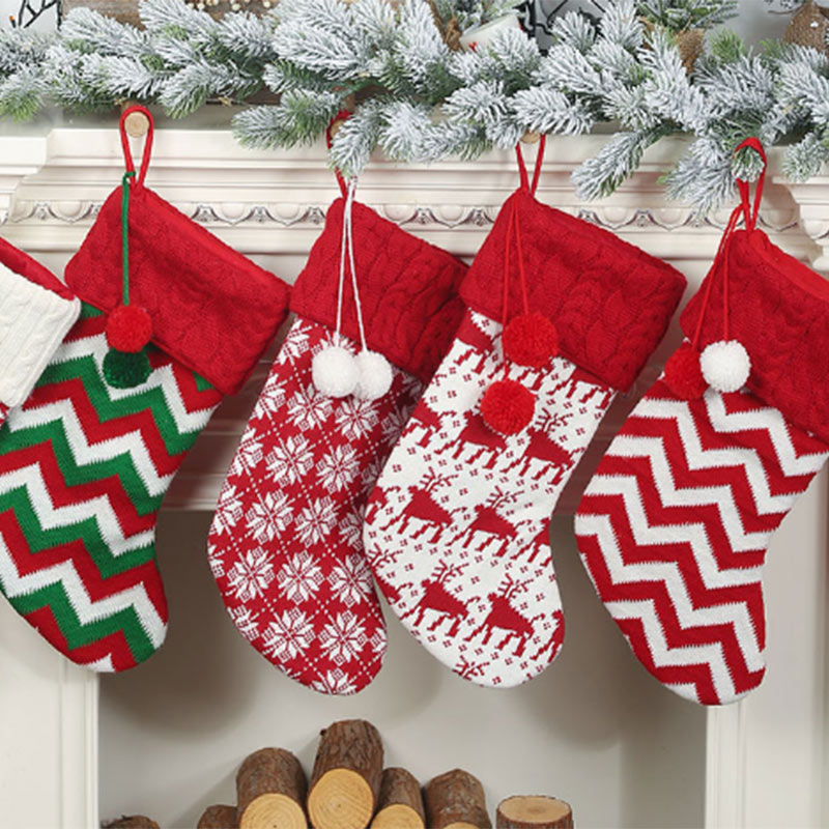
What would you say the width of the red pom pom @ column 507, row 406 is, in m? ~0.05 m
How far should the jaws open to grab the red hanging loop @ column 146, row 143, in m? ~0.03 m
Which is larger when measured along its greatest length, the red hanging loop @ column 146, row 143 or the knitted christmas stocking @ column 509, row 437? the knitted christmas stocking
length the red knitted stocking cuff @ column 577, row 288 please
(in m) ~0.18 m
